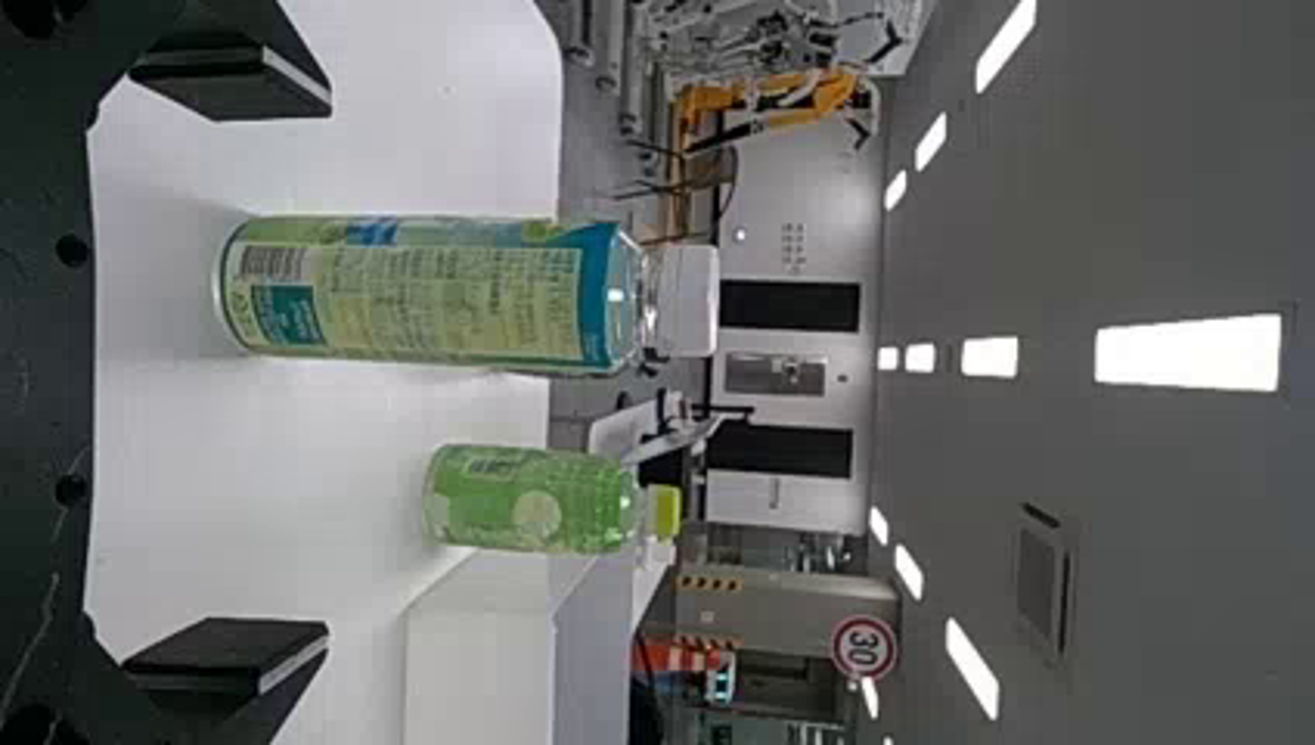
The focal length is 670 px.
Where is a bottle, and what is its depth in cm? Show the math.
Position in the image: (534, 296)
Opposite edges: (215, 282), (717, 305)
Apparent size = √((717 − 215)² + (305 − 282)²) = 503 px
Real size ≈ 18.2 cm
Depth = focal length × real size / apparent size = 670 × 18.2 / 503 = 24.2 cm
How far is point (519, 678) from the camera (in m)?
0.391
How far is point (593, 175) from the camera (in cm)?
371.6
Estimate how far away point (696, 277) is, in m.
0.238
